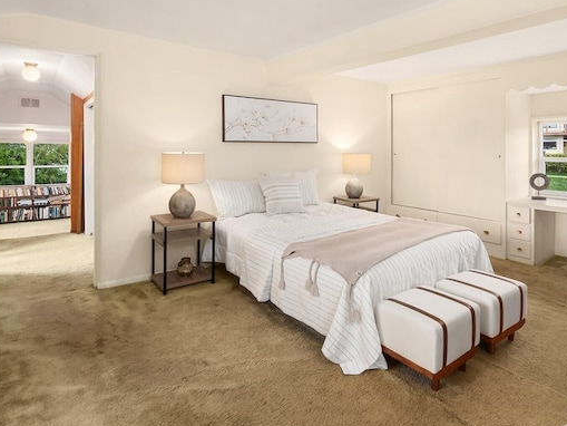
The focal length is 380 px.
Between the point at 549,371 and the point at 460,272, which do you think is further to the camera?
the point at 460,272

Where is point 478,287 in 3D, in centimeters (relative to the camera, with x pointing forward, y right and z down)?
(246, 128, 49)

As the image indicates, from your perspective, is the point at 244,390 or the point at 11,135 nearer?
the point at 244,390

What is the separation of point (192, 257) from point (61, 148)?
20.5 ft

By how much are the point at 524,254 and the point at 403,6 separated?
3144 millimetres

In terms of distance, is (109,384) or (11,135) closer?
(109,384)

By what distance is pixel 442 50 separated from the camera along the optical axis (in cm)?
388

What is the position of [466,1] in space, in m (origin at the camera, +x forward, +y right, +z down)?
(2.53, 1.24, -1.43)

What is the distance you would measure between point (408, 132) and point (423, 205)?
1094 millimetres

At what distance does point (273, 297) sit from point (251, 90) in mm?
2500

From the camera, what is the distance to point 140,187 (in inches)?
152

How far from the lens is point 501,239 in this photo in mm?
4499

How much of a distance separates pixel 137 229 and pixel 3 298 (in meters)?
1.22

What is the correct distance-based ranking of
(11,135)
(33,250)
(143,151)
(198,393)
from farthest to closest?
(11,135) → (33,250) → (143,151) → (198,393)

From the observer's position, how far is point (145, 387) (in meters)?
2.16

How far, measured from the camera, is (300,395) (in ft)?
6.70

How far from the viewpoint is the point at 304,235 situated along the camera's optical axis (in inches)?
123

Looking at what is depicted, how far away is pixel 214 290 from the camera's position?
3638mm

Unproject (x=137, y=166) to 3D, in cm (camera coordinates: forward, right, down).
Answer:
(382, -141, -45)

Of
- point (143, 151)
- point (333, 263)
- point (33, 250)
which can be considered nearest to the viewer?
point (333, 263)

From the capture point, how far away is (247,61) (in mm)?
4372

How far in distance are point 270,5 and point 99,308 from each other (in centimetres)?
276

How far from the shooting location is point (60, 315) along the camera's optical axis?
124 inches
